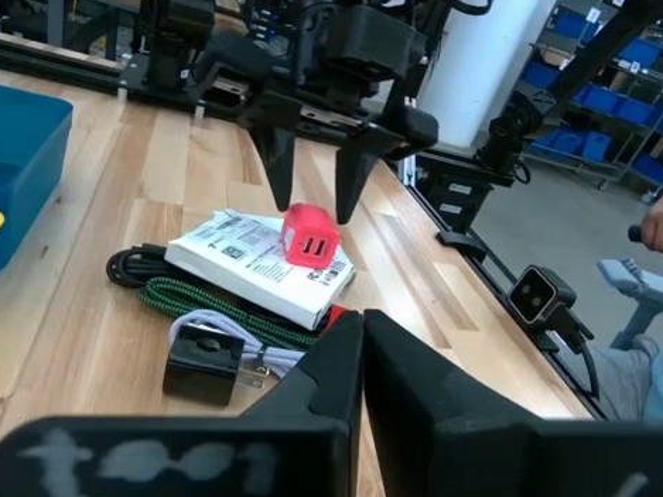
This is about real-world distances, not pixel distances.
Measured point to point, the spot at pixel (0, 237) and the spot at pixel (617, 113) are 460.7 centimeters apart.
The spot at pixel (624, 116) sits 389.8 centimeters from the camera.
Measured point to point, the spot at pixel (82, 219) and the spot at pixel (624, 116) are 456.7 centimeters apart.
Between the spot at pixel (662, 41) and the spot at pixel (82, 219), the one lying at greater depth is the spot at pixel (662, 41).
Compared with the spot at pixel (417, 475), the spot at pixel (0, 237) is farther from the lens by 21.2 centimeters.
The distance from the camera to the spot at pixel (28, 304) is 27.9 centimeters.
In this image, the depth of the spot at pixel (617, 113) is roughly 389.0 centimeters.
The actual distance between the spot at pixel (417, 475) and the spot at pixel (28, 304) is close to 29.3 centimeters.
